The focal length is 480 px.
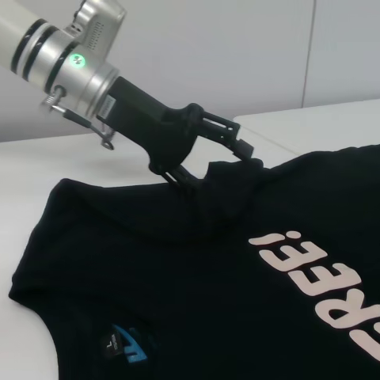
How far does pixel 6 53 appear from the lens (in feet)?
1.521

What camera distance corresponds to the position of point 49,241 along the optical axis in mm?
440

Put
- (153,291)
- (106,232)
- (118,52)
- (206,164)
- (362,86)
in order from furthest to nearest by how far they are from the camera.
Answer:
(362,86), (118,52), (206,164), (106,232), (153,291)

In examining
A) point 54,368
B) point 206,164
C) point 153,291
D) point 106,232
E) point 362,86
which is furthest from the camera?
point 362,86

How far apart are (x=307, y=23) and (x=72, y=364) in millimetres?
784

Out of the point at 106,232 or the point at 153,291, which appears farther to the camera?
the point at 106,232

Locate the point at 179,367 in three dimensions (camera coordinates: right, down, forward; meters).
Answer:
(-0.006, 0.111, 0.301)

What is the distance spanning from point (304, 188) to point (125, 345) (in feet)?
1.066

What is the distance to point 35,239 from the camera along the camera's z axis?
17.45 inches

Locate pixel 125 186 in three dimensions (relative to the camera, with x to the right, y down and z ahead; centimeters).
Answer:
(-7.4, -0.4, 55.1)

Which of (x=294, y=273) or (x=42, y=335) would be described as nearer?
(x=42, y=335)

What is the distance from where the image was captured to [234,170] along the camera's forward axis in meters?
0.579

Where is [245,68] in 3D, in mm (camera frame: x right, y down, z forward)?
(102, -225, 888)

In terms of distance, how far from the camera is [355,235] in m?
0.466

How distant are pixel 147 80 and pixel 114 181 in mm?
300

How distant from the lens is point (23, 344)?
0.326 metres

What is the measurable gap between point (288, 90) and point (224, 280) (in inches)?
24.98

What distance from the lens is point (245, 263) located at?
41.6 centimetres

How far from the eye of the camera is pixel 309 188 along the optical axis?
0.568 m

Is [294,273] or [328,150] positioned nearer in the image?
[294,273]

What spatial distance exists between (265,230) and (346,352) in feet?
0.561

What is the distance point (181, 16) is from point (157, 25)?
0.144 feet

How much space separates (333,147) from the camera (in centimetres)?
71.9
